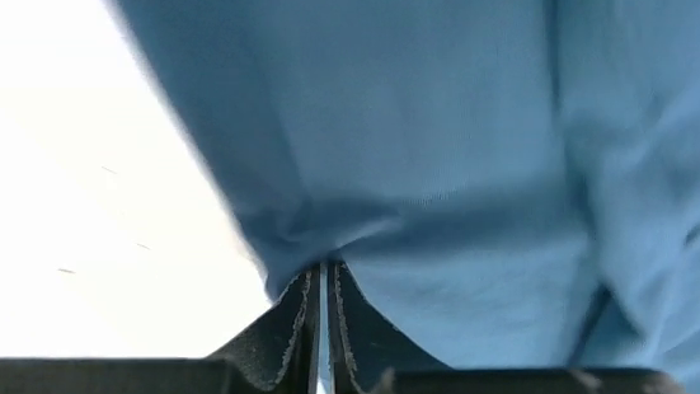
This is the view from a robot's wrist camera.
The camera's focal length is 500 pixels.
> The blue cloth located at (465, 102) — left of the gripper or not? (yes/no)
no
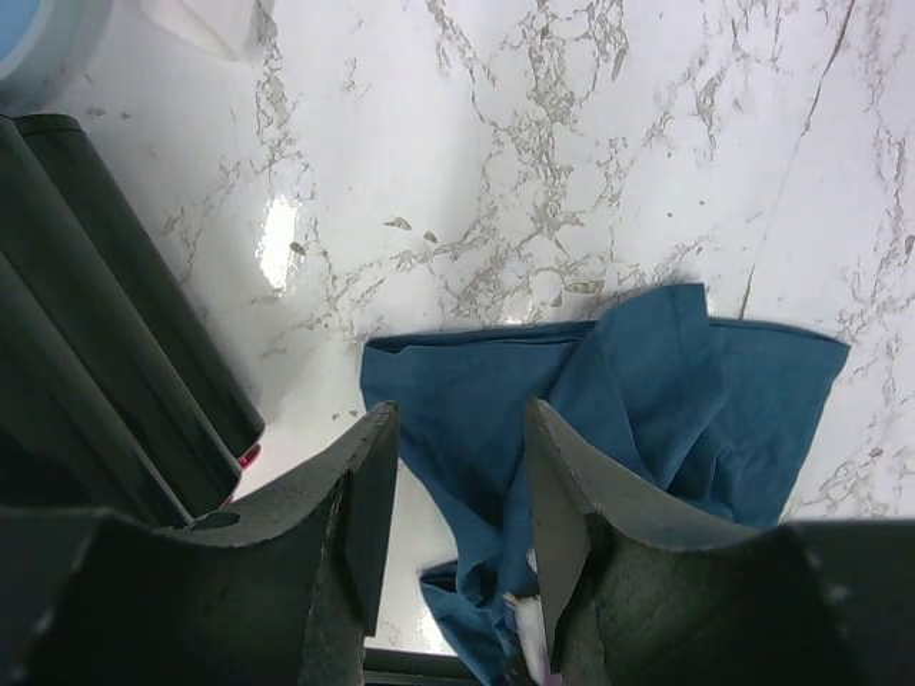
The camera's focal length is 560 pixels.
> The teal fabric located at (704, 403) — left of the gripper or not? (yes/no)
no
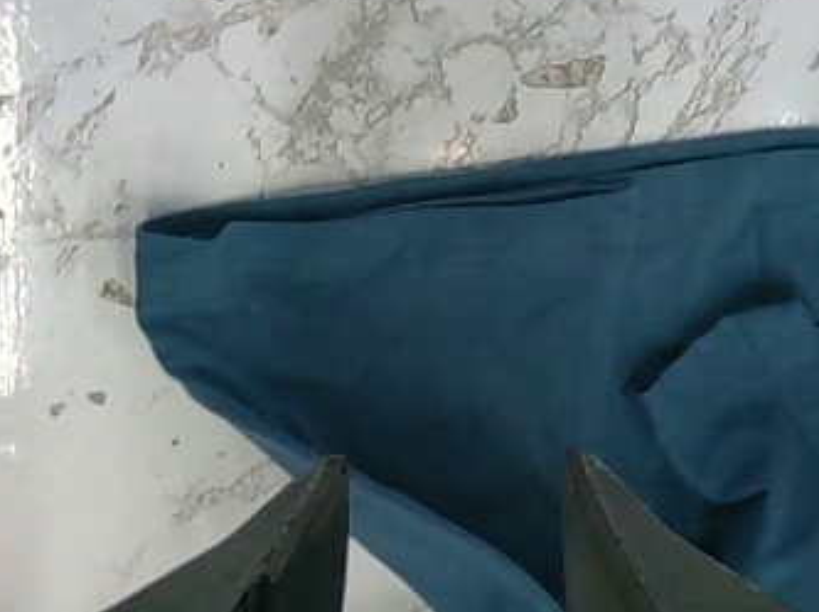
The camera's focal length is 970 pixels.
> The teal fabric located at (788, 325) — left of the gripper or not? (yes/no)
no
